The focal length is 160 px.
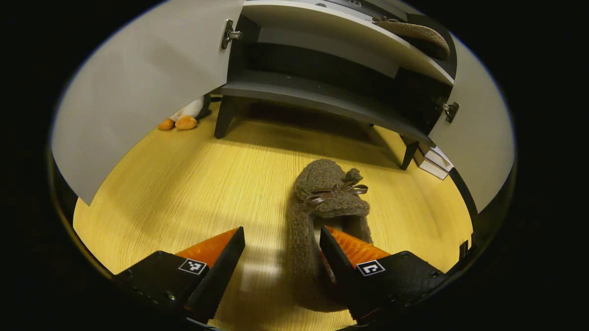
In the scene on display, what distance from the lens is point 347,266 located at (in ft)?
0.245

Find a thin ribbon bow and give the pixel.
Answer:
(334, 191)

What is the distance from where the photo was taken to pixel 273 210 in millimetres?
180

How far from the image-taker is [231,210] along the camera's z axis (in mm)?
166

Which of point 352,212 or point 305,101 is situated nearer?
point 352,212

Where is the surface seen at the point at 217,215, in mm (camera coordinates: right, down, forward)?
(-88, 66, 157)

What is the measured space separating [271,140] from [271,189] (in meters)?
0.119

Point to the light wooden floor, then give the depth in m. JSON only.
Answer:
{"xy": [182, 191], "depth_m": 0.165}

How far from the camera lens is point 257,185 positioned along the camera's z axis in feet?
0.661

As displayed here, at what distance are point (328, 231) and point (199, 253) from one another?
112mm

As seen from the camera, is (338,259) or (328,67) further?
(328,67)

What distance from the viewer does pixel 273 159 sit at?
0.245 m

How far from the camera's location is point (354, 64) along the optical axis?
0.303 m

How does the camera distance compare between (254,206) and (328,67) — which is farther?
(328,67)

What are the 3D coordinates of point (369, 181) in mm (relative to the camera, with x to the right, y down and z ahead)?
(132, 33, 252)

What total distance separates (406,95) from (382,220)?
1.252 feet

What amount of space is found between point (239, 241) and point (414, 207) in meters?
0.298

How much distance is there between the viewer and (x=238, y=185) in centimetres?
19.5

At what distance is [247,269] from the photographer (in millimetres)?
119
